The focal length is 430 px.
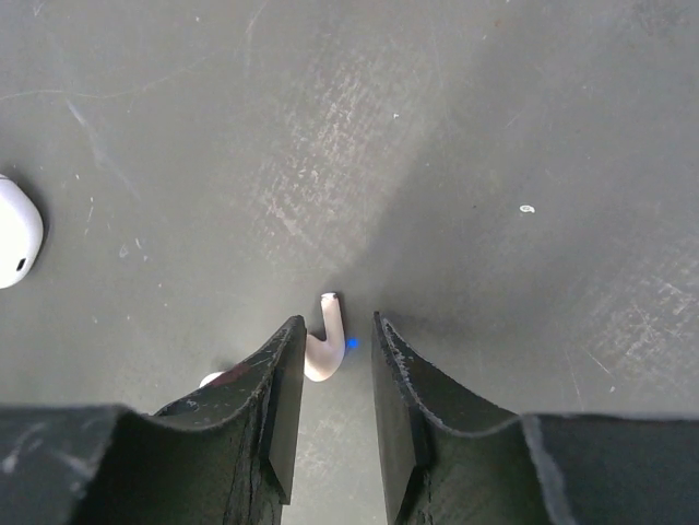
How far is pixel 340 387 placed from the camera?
0.537ft

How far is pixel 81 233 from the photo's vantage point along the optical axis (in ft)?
0.647

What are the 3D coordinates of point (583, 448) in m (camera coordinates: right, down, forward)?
(0.018, 0.014, 0.032)

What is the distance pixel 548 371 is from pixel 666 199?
0.059 meters

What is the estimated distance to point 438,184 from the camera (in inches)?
5.21

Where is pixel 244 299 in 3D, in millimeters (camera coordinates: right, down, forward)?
(-42, 13, 171)

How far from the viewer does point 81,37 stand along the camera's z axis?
0.170 meters

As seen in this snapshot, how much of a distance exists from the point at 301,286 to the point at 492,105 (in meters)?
0.087

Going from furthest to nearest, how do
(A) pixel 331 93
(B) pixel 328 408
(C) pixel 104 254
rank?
(C) pixel 104 254 → (B) pixel 328 408 → (A) pixel 331 93

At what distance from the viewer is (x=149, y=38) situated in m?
0.159

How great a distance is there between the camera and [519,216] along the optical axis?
0.413 ft

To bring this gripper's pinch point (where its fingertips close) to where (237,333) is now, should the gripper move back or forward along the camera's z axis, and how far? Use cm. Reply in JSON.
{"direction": "forward", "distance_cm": 2.7}

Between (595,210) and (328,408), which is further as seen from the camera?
(328,408)

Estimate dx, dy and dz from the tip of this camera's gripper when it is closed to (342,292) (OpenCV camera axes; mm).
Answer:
(1, -11, 5)

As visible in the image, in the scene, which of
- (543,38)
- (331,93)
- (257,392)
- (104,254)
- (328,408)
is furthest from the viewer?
(104,254)

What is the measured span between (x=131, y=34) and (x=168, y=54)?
19 mm

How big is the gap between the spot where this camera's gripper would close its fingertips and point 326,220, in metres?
0.036

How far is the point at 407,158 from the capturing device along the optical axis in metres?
0.134

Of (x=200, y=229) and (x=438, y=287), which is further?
(x=200, y=229)

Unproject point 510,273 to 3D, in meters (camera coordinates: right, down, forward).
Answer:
(0.049, 0.002, 0.131)

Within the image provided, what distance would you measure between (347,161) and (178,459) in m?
0.114

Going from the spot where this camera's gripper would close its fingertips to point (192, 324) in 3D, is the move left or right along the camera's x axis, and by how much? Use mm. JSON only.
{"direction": "left", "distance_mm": 64}

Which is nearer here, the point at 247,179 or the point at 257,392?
the point at 257,392

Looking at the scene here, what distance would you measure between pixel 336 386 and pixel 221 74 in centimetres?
12.2

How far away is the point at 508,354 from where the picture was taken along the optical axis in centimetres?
13.7

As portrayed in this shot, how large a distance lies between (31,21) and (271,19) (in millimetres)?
117

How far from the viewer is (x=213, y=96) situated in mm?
155
